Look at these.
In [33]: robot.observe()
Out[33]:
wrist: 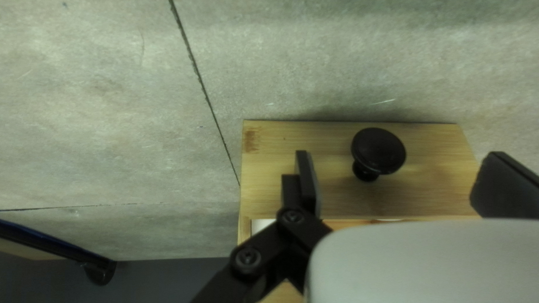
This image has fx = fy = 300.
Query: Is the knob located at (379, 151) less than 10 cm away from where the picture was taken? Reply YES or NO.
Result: NO
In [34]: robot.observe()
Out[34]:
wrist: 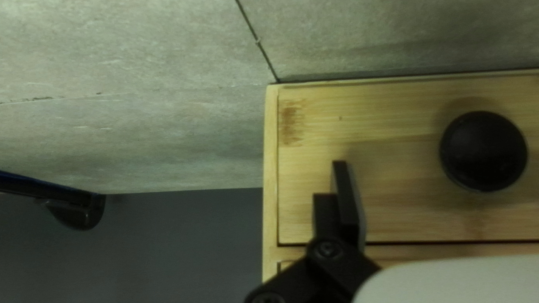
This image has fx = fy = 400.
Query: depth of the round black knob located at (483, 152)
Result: 15.5 cm
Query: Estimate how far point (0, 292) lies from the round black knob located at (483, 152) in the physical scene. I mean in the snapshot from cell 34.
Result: 69.2 cm
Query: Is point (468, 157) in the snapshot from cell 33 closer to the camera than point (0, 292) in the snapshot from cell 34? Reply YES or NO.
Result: YES
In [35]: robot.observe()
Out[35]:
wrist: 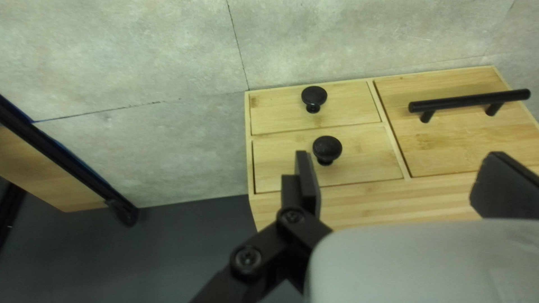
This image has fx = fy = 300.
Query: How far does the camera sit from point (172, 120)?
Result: 44.0 cm
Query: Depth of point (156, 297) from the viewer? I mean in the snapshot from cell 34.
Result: 56.0 cm
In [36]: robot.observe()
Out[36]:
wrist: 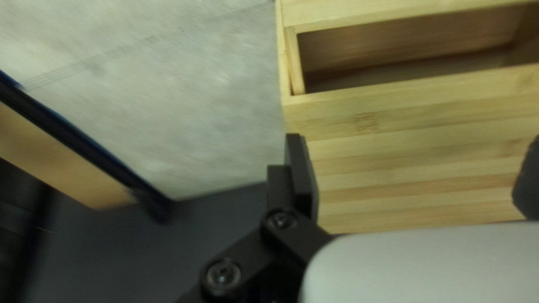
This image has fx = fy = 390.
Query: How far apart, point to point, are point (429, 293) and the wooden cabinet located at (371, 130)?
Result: 17.2 cm
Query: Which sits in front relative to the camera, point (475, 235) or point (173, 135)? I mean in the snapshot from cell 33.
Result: point (475, 235)
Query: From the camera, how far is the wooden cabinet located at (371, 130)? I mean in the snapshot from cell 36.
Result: 23.4 cm
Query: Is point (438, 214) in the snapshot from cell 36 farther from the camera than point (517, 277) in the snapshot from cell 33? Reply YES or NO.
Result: YES
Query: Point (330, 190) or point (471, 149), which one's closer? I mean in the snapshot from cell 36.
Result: point (471, 149)
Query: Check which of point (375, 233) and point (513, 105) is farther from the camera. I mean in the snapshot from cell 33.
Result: point (513, 105)
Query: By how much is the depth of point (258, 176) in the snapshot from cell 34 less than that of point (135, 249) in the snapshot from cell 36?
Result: 27.2 cm
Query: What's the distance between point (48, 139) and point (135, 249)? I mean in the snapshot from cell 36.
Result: 27.4 cm
